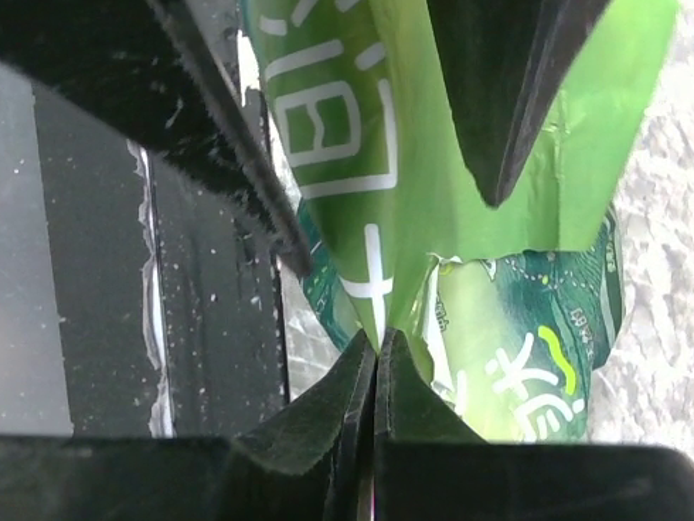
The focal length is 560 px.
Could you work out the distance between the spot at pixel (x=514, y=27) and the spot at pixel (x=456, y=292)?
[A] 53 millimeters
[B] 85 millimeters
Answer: [B] 85 millimeters
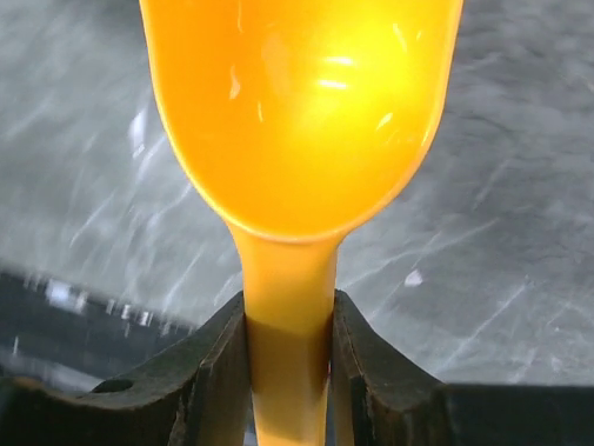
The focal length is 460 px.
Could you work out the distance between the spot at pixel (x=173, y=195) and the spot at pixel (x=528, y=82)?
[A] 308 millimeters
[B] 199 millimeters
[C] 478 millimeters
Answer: [B] 199 millimeters
